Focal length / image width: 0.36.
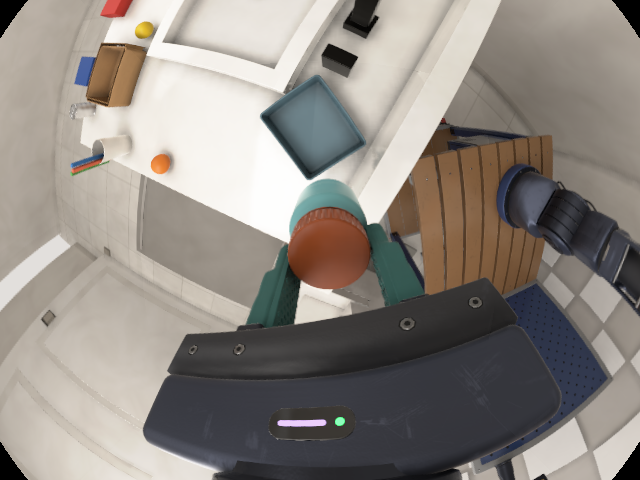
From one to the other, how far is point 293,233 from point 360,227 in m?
0.035

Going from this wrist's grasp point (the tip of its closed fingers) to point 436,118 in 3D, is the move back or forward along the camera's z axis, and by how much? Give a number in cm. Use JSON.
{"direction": "forward", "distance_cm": 17.3}

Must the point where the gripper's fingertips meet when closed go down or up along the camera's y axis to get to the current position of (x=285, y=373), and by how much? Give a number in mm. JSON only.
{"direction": "down", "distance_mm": 30}

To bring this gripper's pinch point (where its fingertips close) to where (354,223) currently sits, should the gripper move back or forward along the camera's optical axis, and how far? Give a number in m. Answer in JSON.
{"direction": "back", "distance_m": 0.037}

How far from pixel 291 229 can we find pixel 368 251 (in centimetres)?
5.2

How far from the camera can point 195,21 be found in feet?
1.030

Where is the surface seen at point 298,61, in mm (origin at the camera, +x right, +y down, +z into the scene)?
(-42, -351, 352)

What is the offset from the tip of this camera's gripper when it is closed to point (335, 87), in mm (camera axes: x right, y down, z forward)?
(26, -341, 272)

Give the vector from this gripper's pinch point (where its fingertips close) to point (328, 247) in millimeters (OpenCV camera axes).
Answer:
(-4, -1, -36)

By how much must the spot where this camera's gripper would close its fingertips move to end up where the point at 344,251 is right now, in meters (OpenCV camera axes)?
(0.004, 0.001, -0.036)

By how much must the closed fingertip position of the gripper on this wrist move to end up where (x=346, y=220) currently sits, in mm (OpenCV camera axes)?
(5, -14, -41)

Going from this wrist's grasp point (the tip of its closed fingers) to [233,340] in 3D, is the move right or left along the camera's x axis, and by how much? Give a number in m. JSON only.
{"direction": "left", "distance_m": 0.037}

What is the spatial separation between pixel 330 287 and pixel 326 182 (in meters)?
0.077

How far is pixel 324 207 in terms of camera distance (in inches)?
4.89

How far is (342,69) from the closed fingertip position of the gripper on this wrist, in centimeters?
37.7

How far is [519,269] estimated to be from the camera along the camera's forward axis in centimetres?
64.3

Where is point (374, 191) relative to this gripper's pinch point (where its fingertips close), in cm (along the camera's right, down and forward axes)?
(8.9, -9.2, 24.3)

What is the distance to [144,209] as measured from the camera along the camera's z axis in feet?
4.731

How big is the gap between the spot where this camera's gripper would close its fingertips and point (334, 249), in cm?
3.6

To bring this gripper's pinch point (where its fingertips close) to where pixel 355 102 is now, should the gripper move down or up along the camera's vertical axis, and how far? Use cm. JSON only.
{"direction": "up", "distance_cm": 31.0}
